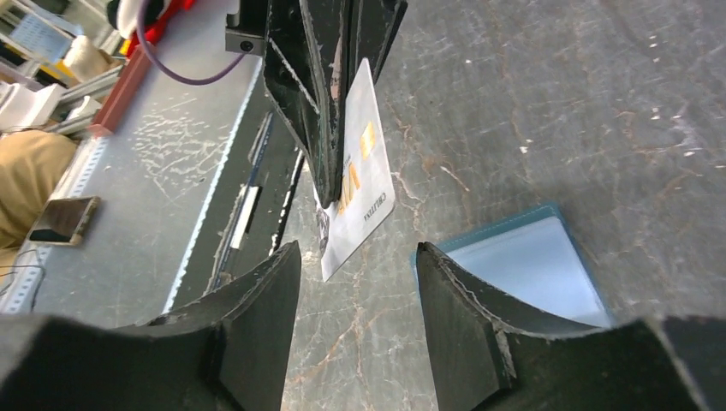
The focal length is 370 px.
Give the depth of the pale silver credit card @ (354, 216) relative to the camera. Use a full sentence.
The picture puts the pale silver credit card @ (354, 216) at a depth of 5.1 inches.
